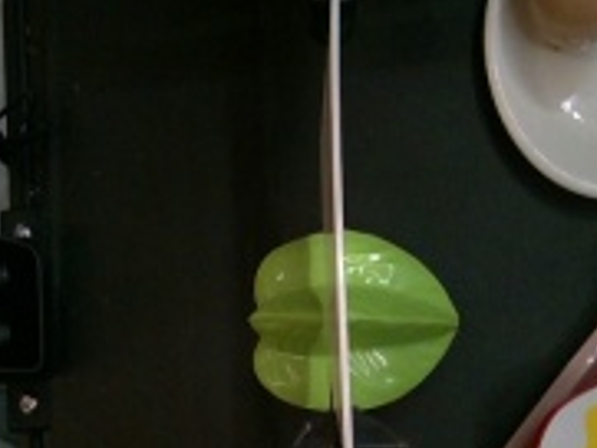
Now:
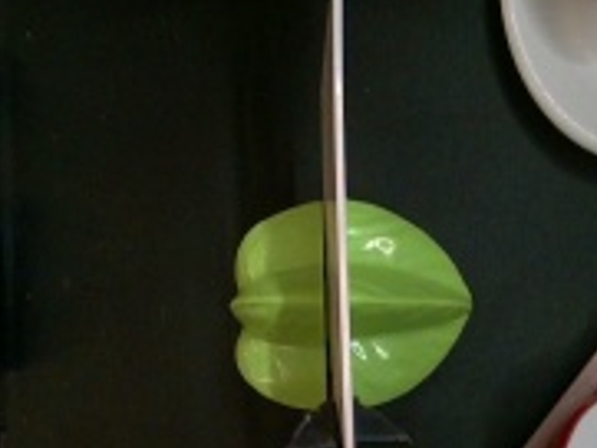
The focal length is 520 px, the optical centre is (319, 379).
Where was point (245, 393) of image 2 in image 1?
[261, 396]
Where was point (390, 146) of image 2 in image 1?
[390, 182]
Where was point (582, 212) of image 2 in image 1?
[557, 240]
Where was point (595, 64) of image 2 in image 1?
[567, 112]
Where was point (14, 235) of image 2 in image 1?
[60, 259]
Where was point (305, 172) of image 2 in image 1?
[315, 205]
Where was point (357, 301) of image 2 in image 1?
[356, 319]
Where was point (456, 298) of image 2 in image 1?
[444, 316]
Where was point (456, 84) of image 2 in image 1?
[447, 129]
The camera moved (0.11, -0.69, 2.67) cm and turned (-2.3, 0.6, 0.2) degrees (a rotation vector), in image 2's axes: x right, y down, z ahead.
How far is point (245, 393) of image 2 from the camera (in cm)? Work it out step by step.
Match in image 1: (261, 396)
Lens distortion: small
With the camera's turn undone = (261, 396) rotated by (2.3, -0.6, -0.2) degrees = (256, 375)
Disparity in y = 375 - 393 = -18 px
Pixels from centre = 375 - 379 = -4 px
Depth = (focal length · move down - pixels from centre · move ahead) / disparity = (520 · (-0.69) - (-4) · 2.67) / (-18) = (-358.8 - (-10.68)) / (-18) = -348.12 / (-18) = 19.3 cm
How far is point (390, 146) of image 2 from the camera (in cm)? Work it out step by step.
Match in image 1: (390, 182)
Lens distortion: small, but non-square pixels can throw off triangulation
Estimated depth ≈ 19.8 cm
